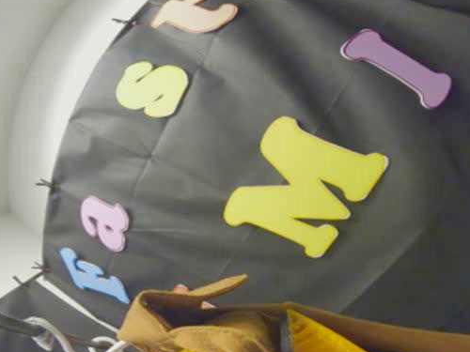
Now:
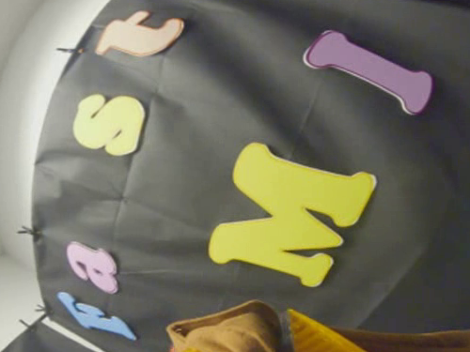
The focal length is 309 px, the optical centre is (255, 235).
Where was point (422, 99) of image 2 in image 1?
[440, 96]
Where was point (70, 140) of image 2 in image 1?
[111, 100]
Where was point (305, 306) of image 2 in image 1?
[304, 282]
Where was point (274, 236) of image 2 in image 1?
[288, 203]
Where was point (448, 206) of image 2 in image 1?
[449, 196]
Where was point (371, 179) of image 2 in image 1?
[384, 160]
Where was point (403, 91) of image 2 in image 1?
[424, 88]
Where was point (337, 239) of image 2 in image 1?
[345, 212]
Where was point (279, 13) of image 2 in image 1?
[324, 9]
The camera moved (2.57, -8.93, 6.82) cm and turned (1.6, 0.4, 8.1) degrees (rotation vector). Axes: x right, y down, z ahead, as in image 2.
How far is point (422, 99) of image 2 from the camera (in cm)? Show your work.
In image 1: (440, 96)
Lens distortion: too large to triangulate
Depth ≈ 52.5 cm
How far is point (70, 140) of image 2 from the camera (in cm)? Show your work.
In image 1: (111, 100)
Lens distortion: too large to triangulate
Depth ≈ 89.6 cm
